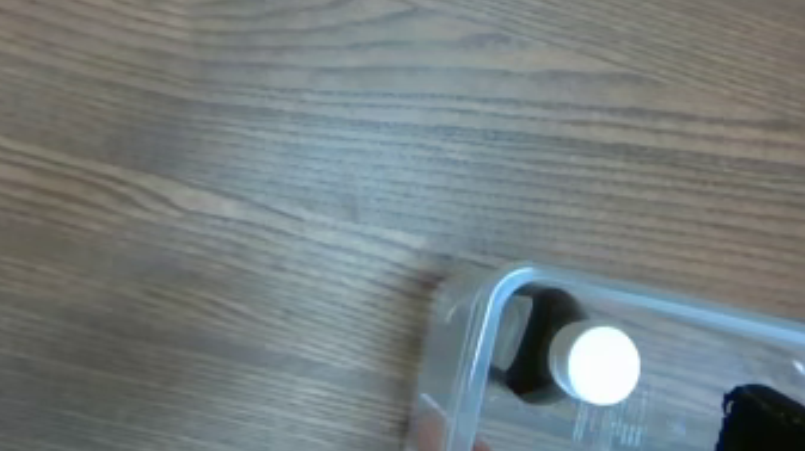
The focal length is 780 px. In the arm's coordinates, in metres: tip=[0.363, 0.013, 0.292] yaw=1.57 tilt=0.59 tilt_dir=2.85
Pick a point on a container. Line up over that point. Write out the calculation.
Container: pixel (653, 447)
Spot straight below the gripper: (227, 266)
Offset right in the image ≈ 0.230 m
Offset up in the image ≈ -0.098 m
Image right, in the arm's axes = (cos(yaw), sin(yaw)) = (cos(1.57), sin(1.57)) = (0.001, 1.000)
Image up, in the arm's axes = (-sin(yaw), cos(yaw)) = (-1.000, 0.001)
Move = offset right × image right + offset up × image up = 0.230 × (0.001, 1.000) + (-0.098) × (-1.000, 0.001) = (0.098, 0.230) m
Goal = tip + move = (0.363, 0.013) + (0.098, 0.230) = (0.461, 0.243) m
Distance to move = √(0.098² + 0.230²) = 0.250 m
Already lined up (within 0.02 m)? 0.250 ≥ 0.02, so no
